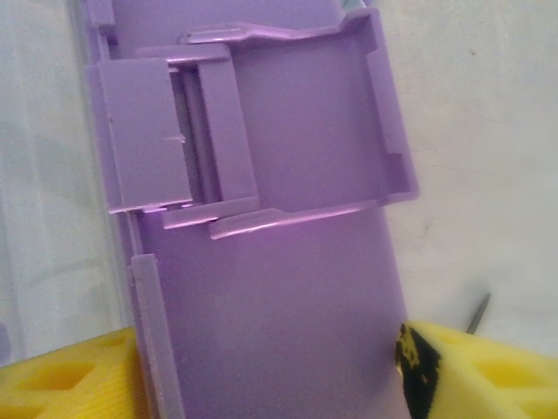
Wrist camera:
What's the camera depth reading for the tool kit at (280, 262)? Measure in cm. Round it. 9 centimetres
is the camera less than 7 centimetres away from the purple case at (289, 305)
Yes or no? No
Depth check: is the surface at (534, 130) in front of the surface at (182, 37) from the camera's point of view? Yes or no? No
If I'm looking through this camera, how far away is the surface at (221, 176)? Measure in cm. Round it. 8 centimetres
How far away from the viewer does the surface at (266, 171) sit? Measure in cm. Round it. 9 centimetres
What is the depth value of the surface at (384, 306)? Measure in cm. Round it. 9 centimetres
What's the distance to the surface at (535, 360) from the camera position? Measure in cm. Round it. 7 centimetres
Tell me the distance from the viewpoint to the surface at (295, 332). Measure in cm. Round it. 9 centimetres
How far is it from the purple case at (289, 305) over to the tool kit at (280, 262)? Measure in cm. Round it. 1 centimetre
